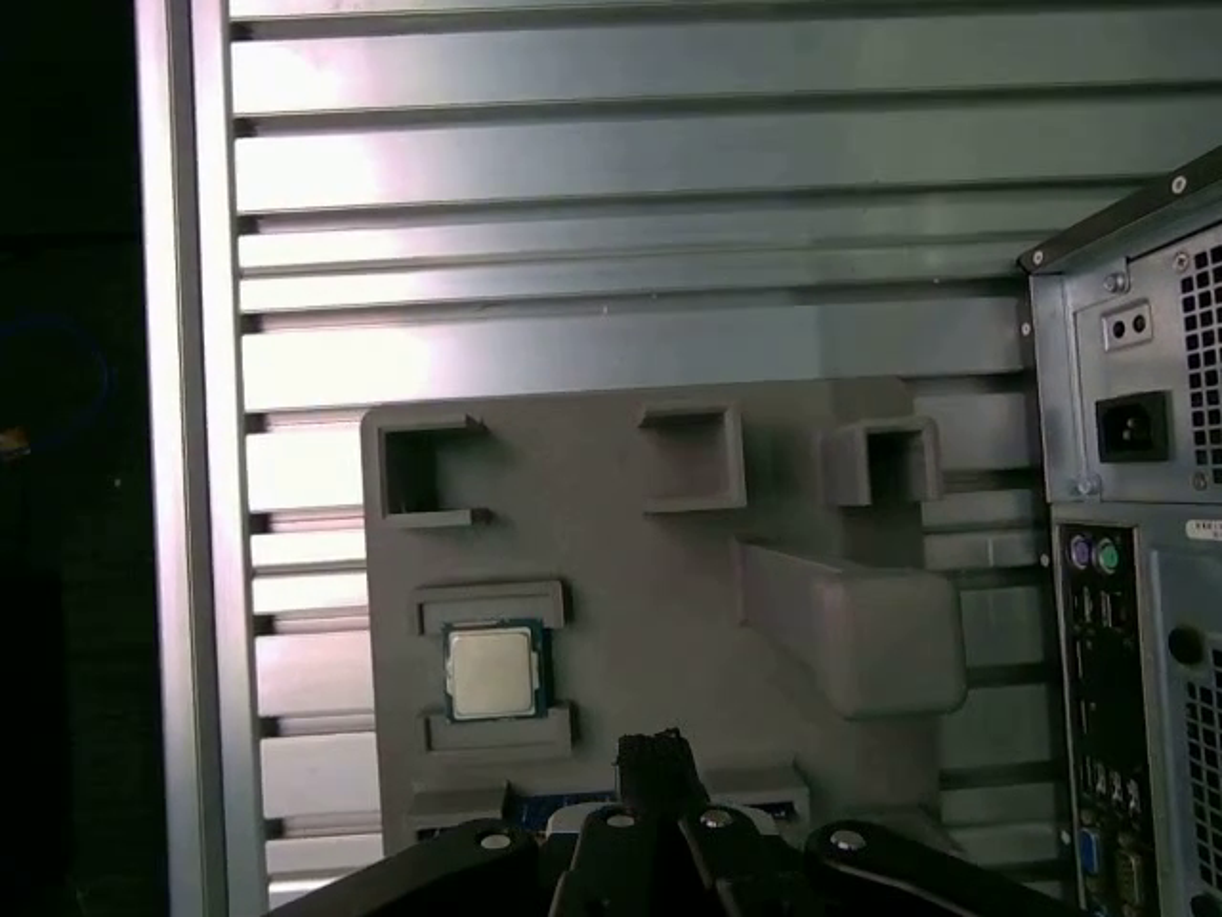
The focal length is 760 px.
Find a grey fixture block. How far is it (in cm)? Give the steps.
Position in the image: (875, 635)
Opposite edges: (838, 711), (861, 566)
Apparent size = √((861 - 838)² + (711 - 566)²) = 147 px
Actual size ≈ 3.1 cm
Distance from the camera = focal length · actual size / apparent size = 760 · 3.1 / 147 = 16.0 cm
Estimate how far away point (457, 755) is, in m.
0.278
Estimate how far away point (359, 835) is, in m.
0.294
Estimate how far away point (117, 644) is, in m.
1.127
